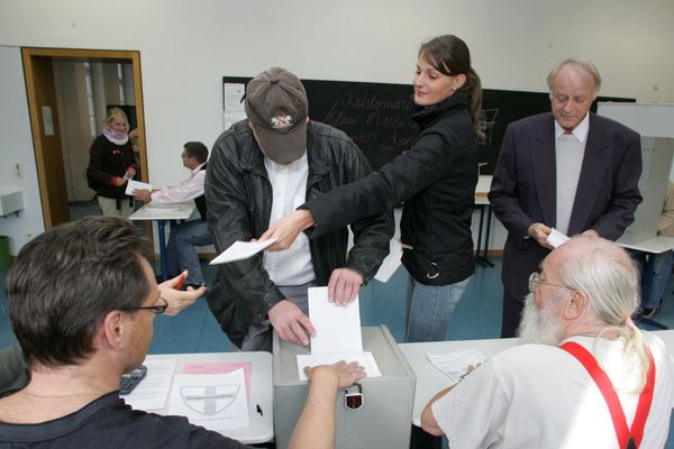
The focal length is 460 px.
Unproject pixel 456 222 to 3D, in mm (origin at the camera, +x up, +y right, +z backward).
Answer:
(6, 449, -1715)

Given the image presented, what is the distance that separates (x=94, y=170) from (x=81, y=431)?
15.6 feet

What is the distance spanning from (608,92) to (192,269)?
17.1 ft

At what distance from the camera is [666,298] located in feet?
15.0

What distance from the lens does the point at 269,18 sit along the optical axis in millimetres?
4688

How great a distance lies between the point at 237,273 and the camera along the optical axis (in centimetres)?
146

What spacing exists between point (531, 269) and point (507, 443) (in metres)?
1.21

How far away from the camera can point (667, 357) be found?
103 centimetres

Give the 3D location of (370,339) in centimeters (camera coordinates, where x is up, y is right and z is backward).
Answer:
(-36, 10, -145)

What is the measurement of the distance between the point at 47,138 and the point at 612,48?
21.2 ft

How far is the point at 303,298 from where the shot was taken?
5.37 ft

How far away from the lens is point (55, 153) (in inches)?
199

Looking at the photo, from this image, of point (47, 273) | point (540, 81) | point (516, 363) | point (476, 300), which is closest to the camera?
point (47, 273)

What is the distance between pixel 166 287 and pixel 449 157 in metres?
1.05

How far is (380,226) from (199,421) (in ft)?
2.75

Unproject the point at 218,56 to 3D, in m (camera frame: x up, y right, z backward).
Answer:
(1.72, -1.21, -4.68)

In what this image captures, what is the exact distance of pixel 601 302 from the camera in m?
1.04

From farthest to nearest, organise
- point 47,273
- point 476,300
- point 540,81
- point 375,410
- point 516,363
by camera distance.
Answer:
point 540,81 > point 476,300 > point 375,410 > point 516,363 > point 47,273

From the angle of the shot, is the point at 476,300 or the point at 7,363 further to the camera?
the point at 476,300

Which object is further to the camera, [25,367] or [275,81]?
[275,81]

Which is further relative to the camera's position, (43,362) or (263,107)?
(263,107)

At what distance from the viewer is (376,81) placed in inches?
196

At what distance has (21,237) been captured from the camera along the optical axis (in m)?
4.90
